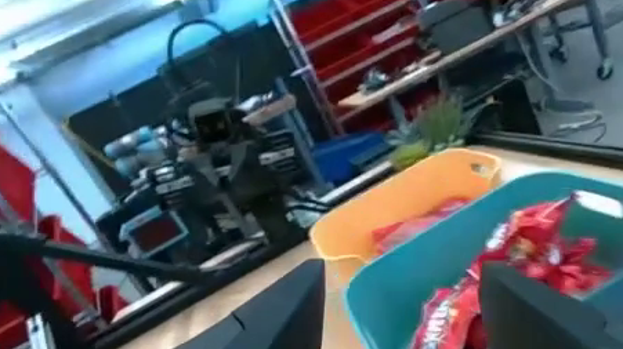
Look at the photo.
**Question:** Before grasping, in my camera's picture, do I need to go up or down to point straight at the teal bin at (390, 290)?
**Answer:** Down.

**Question:** What's the approach-axis offset to the teal bin at (390, 290) from the fingertips?
**Answer:** Around 23.0 cm.

